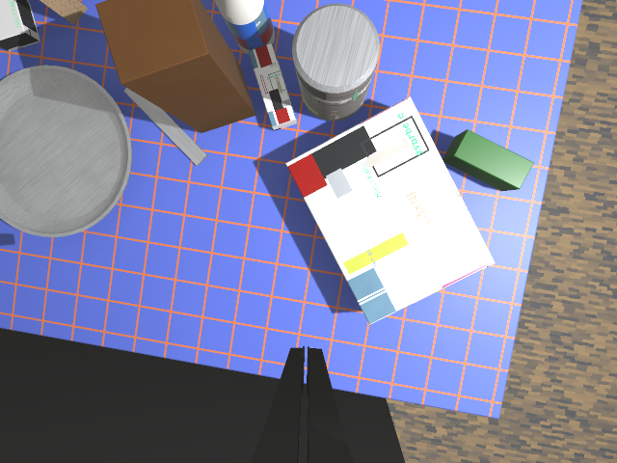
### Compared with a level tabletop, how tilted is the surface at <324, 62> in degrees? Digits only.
0

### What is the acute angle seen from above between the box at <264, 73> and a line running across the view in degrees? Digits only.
72

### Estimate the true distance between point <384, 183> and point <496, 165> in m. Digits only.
0.12

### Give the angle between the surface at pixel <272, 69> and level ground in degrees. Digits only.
0

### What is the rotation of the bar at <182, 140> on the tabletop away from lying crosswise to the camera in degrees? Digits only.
46

